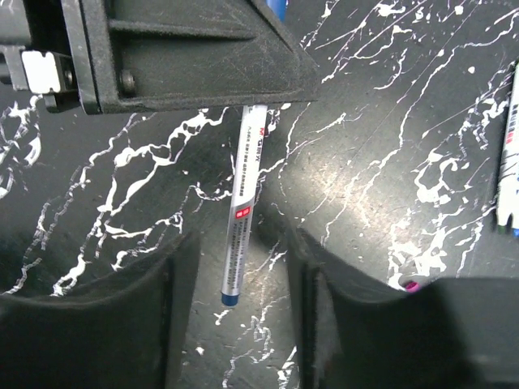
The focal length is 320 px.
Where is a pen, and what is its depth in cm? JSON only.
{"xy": [255, 113], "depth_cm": 13.0}
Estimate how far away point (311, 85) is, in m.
0.13
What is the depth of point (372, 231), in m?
0.25
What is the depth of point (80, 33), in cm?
8.3
